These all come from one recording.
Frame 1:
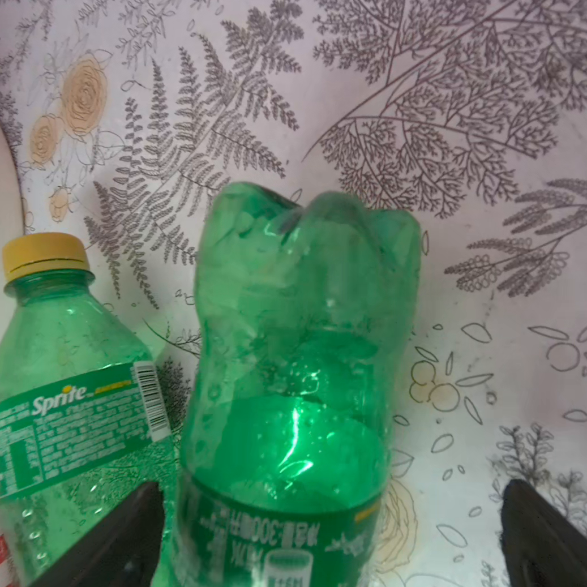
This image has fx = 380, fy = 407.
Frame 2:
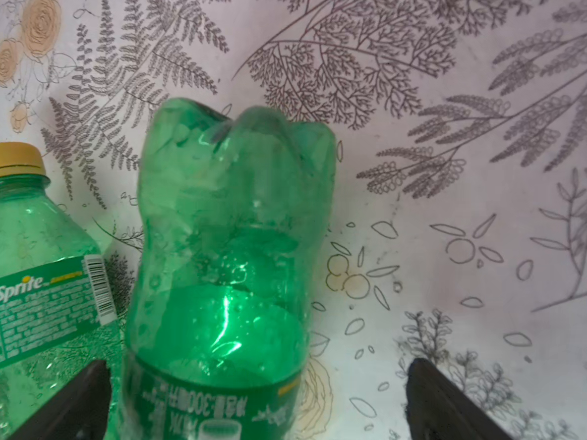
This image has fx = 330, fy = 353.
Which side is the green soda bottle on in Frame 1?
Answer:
left
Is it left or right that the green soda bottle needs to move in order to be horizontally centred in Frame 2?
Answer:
right
